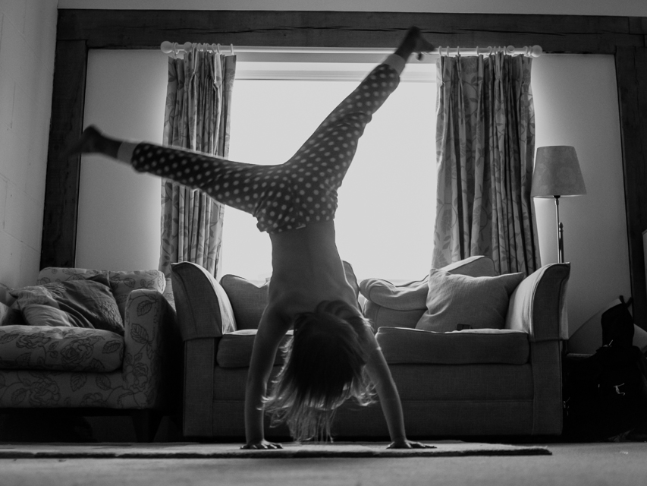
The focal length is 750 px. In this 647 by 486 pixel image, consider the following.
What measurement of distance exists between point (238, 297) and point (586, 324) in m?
2.08

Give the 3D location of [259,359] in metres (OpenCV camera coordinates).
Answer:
(-0.18, 0.32, 2.07)

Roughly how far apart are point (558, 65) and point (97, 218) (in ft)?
10.2

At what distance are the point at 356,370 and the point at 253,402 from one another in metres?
0.42

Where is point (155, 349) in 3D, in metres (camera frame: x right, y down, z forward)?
(-0.69, 0.44, 3.10)

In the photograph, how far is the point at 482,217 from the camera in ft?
14.9

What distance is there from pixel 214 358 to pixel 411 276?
6.16ft

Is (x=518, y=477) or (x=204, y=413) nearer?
(x=518, y=477)

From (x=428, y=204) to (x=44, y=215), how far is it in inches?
93.3

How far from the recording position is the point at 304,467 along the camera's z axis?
4.68 feet

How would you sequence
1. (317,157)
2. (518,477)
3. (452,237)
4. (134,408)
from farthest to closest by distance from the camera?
1. (452,237)
2. (134,408)
3. (317,157)
4. (518,477)

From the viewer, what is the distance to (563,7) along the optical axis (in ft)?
16.1

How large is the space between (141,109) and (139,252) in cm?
91

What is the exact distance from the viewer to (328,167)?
2139mm

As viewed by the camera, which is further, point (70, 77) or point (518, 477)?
point (70, 77)

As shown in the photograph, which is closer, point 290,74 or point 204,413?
point 204,413

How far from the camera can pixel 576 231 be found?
468 centimetres

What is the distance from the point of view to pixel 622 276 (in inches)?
183

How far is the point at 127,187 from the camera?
4643 mm

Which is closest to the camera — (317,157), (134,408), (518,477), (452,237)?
(518,477)

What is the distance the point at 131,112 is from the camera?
474 centimetres

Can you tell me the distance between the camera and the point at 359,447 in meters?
2.10

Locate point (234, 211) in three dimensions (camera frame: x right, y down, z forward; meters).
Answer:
(-0.55, -0.20, 4.69)
